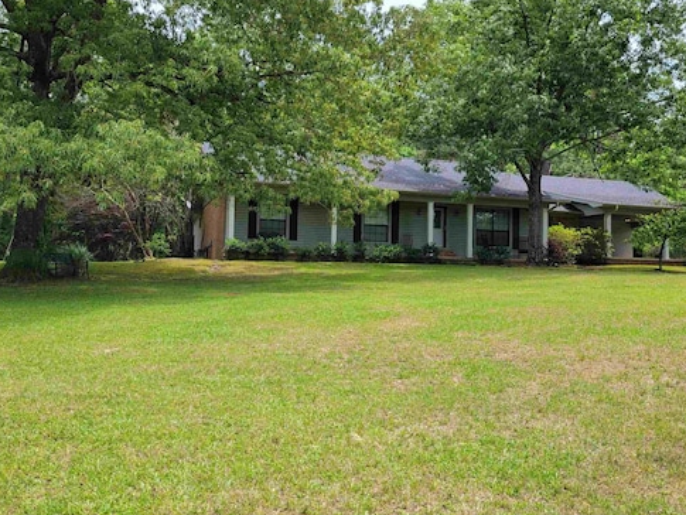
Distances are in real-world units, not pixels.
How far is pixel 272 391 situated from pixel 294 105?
34.5 ft

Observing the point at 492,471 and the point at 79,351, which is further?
the point at 79,351

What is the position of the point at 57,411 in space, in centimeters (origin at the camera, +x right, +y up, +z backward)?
(-202, -109, -436)

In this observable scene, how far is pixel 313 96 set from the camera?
46.6 ft

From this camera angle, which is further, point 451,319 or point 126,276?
point 126,276

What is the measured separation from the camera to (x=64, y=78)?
40.7 ft

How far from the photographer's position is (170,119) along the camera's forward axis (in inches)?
525

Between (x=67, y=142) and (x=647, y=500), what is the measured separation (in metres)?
9.32

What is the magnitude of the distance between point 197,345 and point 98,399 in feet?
6.19

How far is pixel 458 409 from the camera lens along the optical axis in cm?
460

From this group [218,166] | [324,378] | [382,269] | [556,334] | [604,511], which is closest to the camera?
[604,511]

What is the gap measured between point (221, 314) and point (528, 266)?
15.9 meters

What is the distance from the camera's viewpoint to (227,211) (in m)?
21.6

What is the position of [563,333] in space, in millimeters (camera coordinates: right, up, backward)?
(2500, -856, -7197)

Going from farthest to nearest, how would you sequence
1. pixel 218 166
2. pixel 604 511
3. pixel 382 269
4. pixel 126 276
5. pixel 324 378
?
pixel 382 269
pixel 126 276
pixel 218 166
pixel 324 378
pixel 604 511

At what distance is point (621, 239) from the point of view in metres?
29.7

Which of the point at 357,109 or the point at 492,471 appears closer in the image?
the point at 492,471

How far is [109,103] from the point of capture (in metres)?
11.4

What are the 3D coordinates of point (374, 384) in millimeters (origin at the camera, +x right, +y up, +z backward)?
(255, -1049, -5208)

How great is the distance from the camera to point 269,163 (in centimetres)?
1479

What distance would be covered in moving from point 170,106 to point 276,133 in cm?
255

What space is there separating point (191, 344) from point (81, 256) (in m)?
8.83

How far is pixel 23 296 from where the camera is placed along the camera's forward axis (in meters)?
10.7
